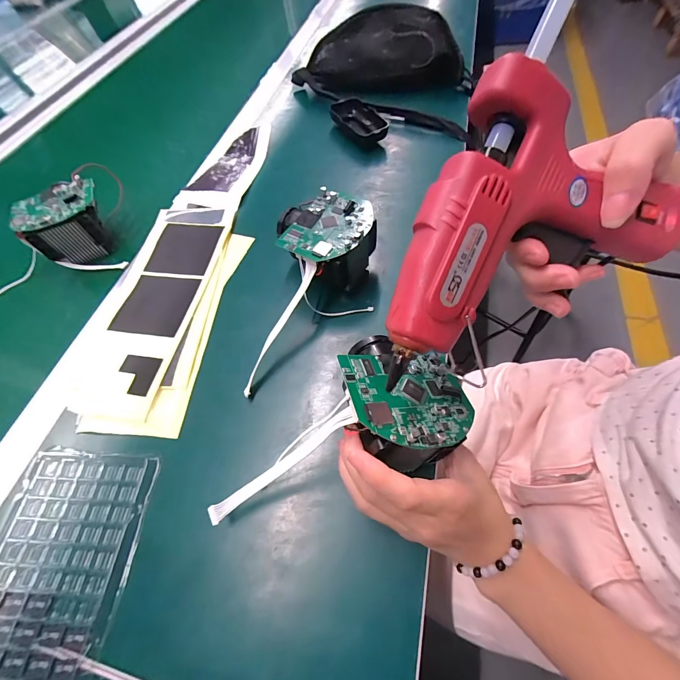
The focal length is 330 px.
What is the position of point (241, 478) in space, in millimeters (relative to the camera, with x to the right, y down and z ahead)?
(-81, 114, 268)

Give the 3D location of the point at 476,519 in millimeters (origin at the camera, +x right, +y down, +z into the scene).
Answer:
(82, 109, 197)

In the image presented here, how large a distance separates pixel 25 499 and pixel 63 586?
0.271 ft

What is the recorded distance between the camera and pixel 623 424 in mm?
276

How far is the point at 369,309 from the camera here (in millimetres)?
338

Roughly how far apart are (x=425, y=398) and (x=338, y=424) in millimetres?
63

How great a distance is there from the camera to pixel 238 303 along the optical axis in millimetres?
360

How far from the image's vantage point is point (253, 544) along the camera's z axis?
24.9cm

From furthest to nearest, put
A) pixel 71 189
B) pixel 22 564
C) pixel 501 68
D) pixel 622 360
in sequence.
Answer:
pixel 71 189, pixel 622 360, pixel 22 564, pixel 501 68

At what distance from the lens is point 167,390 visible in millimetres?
309

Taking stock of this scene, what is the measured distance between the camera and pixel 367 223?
309mm

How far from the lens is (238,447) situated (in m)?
0.281

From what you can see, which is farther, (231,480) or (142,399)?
(142,399)

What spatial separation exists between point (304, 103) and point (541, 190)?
1.869 ft

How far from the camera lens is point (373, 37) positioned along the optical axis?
0.541m

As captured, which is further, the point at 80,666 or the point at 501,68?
the point at 80,666

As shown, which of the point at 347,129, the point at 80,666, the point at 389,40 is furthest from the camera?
the point at 389,40

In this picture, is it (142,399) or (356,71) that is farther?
(356,71)

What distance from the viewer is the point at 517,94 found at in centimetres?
15.0

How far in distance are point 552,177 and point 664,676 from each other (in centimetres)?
28.6

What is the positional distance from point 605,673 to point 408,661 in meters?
0.111

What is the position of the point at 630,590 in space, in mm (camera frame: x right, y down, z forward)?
(225, 194, 253)

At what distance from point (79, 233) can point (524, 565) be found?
0.541m
